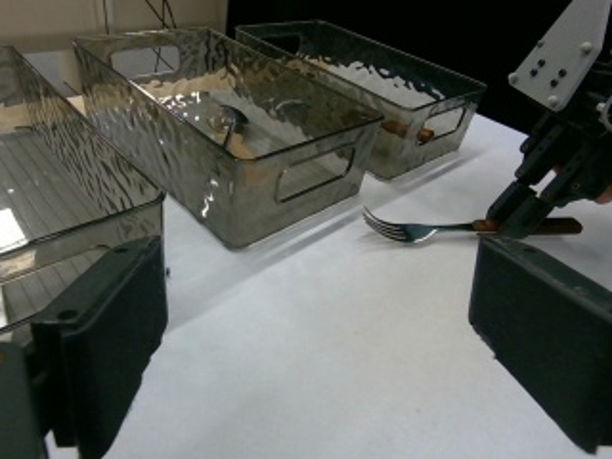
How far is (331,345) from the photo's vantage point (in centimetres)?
25.2

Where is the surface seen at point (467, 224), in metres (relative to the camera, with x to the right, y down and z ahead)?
(0.137, -0.004, 0.360)

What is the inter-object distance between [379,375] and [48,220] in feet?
0.818

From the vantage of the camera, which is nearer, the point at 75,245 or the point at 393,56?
the point at 75,245

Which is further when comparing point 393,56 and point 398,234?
point 393,56

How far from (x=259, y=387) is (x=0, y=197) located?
243 millimetres

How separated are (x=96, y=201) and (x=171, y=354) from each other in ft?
0.481

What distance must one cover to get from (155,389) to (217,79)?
0.383 metres

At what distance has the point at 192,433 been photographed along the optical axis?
0.648 ft

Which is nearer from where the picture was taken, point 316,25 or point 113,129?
point 113,129

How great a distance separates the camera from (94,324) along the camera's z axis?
0.215 feet

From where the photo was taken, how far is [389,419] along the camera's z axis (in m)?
0.222

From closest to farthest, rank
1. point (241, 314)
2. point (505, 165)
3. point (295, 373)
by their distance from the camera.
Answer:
1. point (295, 373)
2. point (241, 314)
3. point (505, 165)

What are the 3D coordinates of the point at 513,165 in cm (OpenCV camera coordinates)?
(24.0, -7.5, 49.2)

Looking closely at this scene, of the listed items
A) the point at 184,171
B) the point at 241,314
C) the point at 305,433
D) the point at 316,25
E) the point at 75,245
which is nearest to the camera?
the point at 75,245

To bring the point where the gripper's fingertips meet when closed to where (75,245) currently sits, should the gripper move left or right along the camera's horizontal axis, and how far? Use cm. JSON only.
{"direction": "left", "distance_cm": 11.2}

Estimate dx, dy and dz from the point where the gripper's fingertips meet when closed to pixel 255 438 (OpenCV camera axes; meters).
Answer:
(-0.029, 0.095, 0.087)

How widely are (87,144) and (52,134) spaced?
0.086 meters

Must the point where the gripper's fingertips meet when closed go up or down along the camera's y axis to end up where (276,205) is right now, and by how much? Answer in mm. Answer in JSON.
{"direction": "up", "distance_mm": 25}

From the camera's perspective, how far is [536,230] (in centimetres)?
36.2

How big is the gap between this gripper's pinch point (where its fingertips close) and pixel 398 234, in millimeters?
242

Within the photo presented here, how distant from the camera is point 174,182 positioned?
1.058ft

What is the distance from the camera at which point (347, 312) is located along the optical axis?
27.5 centimetres

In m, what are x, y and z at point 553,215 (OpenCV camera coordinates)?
(0.243, -0.014, 0.417)

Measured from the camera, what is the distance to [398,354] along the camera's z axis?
256 mm

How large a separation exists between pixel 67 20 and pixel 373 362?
1080mm

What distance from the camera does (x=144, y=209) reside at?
8.07 inches
